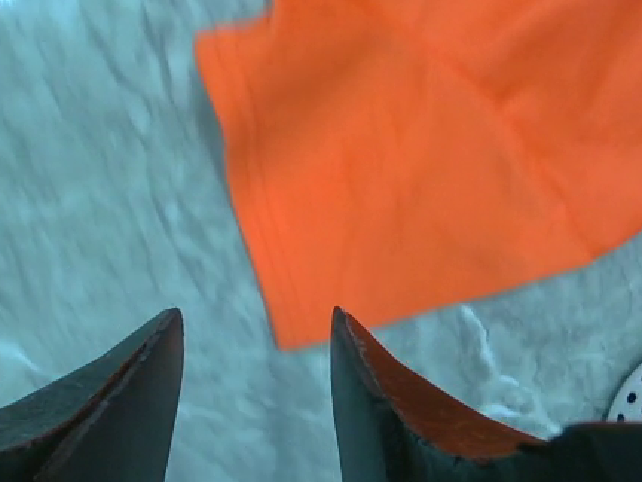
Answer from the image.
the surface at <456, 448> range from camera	0.065 metres
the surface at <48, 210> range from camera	0.223 metres
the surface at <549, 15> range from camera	0.239 metres
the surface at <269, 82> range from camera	0.217 metres
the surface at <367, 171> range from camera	0.240 metres
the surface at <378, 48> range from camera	0.224 metres
